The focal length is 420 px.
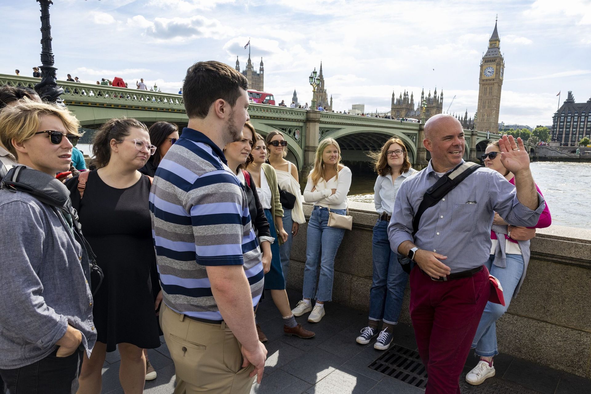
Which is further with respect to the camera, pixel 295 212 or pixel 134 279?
pixel 295 212

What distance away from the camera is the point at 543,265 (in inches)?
124

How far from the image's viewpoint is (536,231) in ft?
10.3

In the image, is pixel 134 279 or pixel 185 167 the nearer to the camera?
pixel 185 167

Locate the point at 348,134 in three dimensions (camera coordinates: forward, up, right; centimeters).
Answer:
(3366, 504, 427)

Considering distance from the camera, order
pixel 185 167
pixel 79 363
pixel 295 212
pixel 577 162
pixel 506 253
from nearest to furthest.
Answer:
pixel 185 167, pixel 79 363, pixel 506 253, pixel 295 212, pixel 577 162

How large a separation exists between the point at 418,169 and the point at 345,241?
135ft

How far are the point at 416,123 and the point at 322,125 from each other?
17.4 m

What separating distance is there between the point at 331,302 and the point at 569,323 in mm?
2133

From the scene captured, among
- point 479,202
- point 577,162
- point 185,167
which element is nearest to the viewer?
point 185,167

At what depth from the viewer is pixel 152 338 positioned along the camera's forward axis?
2367 millimetres

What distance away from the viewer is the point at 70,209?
1812 mm

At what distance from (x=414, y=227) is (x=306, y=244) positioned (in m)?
2.38

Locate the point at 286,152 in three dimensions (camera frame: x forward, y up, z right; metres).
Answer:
(4.03, 0.43, -0.09)

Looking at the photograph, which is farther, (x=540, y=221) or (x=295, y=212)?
(x=295, y=212)

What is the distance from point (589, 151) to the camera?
78562mm

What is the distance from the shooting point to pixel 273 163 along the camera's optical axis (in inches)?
165

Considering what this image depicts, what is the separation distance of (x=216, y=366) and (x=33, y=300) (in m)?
0.71

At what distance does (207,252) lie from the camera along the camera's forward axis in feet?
4.56

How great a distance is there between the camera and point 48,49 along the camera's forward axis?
5.81 metres

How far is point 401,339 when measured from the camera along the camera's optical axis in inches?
141

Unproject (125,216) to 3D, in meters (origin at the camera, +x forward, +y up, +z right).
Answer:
(2.30, -0.11, -0.94)

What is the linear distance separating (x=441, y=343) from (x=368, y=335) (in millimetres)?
1335
